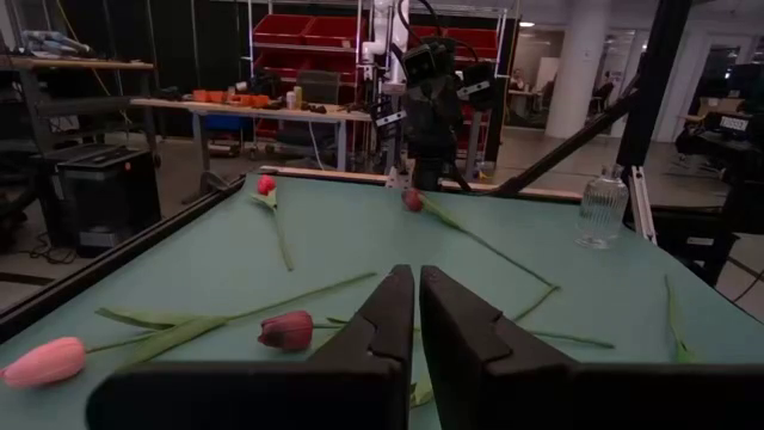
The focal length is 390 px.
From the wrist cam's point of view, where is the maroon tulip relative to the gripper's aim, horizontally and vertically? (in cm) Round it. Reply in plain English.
Aligning the claw with the maroon tulip in the gripper frame takes 9 centimeters to the left and 15 centimeters down.
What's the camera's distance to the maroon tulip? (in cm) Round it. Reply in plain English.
From the lens, the maroon tulip is about 33 centimeters away.
